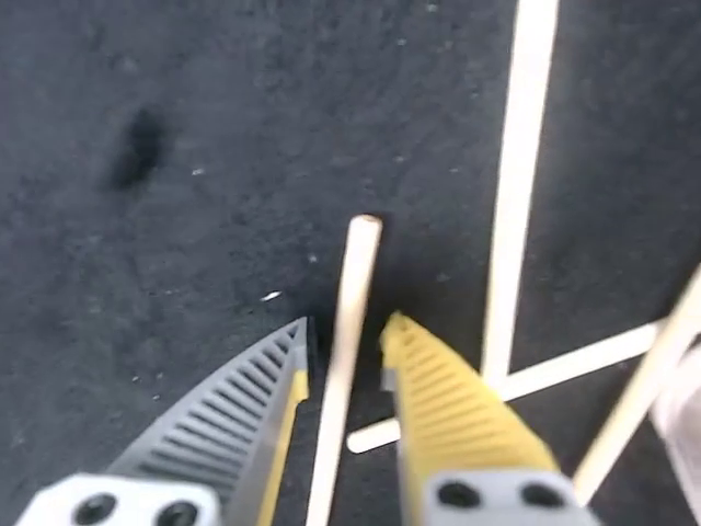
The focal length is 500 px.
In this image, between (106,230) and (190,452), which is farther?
(106,230)

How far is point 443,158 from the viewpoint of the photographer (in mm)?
102

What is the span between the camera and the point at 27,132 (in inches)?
3.93

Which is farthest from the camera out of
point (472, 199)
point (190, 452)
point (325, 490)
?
point (325, 490)

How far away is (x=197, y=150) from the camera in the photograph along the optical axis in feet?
0.333

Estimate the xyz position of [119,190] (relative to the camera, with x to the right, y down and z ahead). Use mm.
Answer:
(-46, -14, 105)

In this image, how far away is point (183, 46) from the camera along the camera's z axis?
0.306 feet

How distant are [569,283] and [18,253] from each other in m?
0.125

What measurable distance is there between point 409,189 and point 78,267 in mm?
76

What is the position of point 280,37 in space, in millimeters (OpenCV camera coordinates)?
(-11, -41, 93)

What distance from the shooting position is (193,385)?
127 mm

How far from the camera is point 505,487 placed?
75 millimetres

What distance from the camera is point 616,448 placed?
13.6 cm

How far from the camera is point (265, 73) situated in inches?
3.75

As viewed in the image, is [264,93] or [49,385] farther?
[49,385]

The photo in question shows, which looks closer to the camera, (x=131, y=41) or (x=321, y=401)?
(x=131, y=41)

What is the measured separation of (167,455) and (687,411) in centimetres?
12.4

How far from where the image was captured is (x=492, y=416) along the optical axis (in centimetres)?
9.2

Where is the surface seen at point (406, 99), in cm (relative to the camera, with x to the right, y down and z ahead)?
(1.3, -3.1, 9.7)

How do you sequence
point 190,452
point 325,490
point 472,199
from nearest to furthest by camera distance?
point 190,452 < point 472,199 < point 325,490

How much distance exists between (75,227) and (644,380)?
5.55 inches

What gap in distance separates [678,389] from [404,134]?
3.82 inches

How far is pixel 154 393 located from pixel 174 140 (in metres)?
0.066
